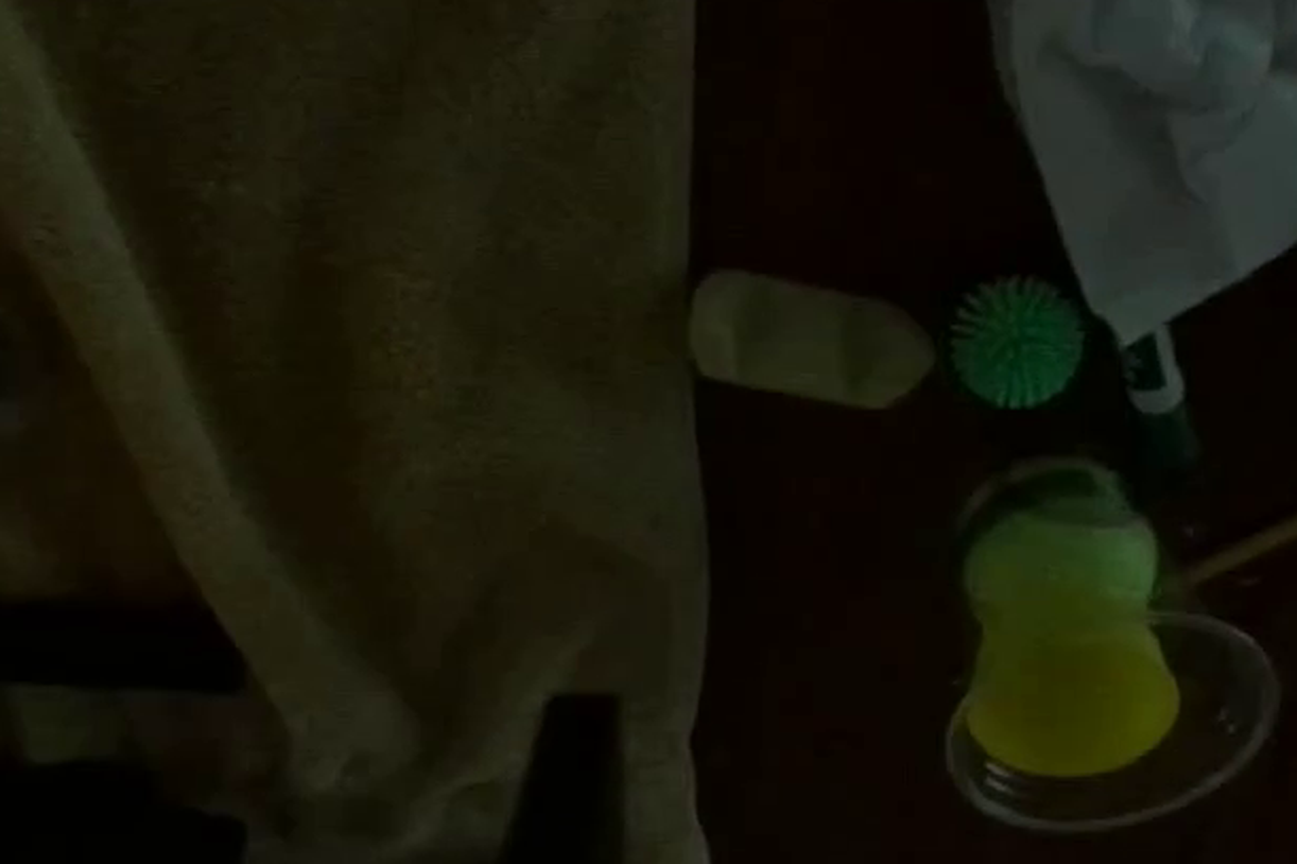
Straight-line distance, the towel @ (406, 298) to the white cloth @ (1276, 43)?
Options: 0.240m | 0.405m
0.240m

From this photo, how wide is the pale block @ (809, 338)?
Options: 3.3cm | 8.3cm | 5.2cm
3.3cm

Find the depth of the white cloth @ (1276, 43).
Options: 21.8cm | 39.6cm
39.6cm

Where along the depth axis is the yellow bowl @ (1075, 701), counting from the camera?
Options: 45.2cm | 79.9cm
45.2cm

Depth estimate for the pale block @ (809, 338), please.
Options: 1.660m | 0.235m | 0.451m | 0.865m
0.451m

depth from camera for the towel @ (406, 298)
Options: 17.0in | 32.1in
17.0in

